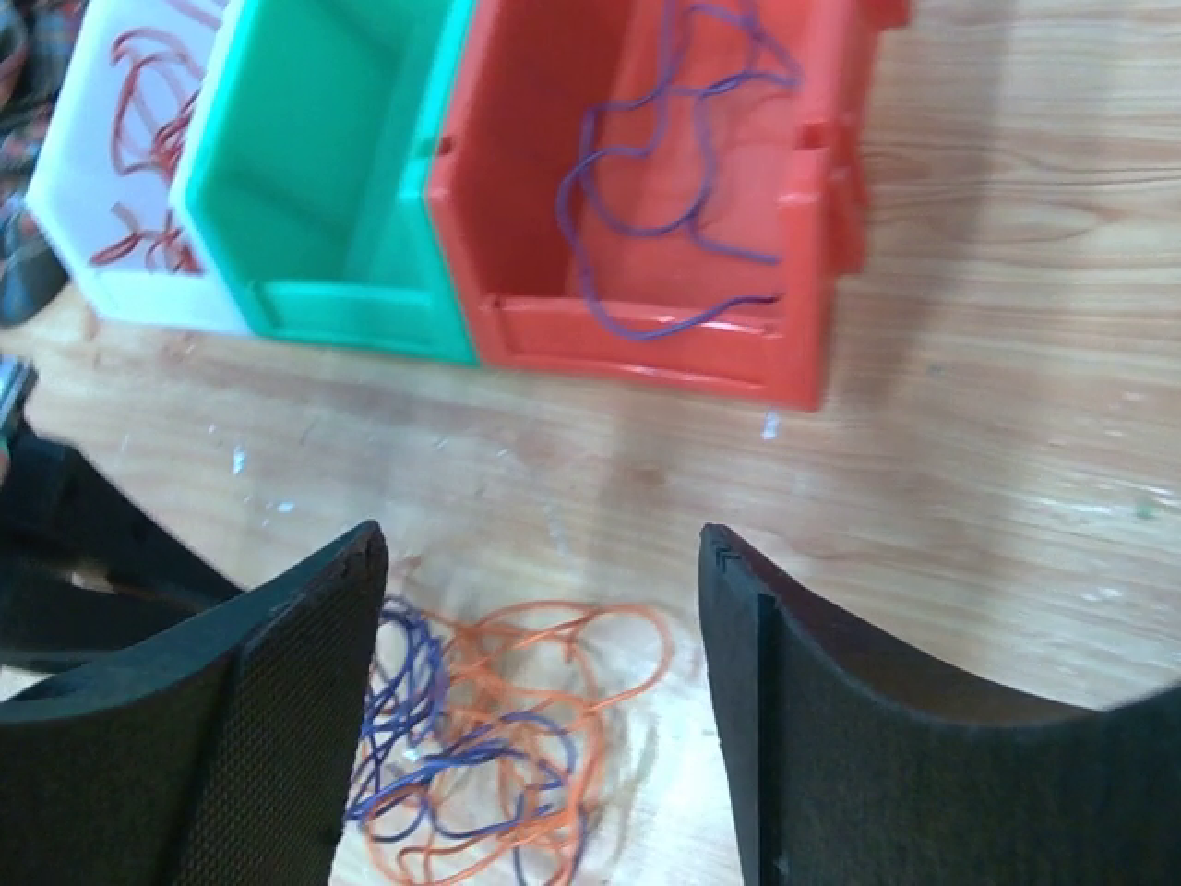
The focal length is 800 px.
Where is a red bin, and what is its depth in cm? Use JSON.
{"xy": [558, 54], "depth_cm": 27.9}
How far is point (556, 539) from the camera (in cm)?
29.0
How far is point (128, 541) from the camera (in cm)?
21.6
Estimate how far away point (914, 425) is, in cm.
24.1
